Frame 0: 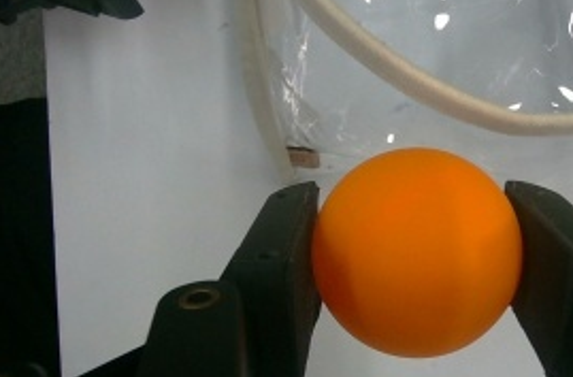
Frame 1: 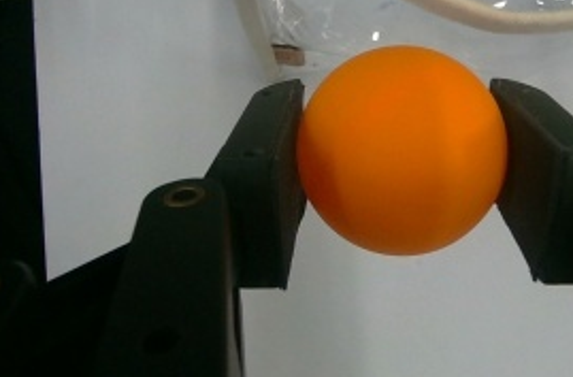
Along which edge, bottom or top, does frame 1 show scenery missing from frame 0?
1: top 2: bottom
2
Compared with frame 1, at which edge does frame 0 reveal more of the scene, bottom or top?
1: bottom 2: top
2
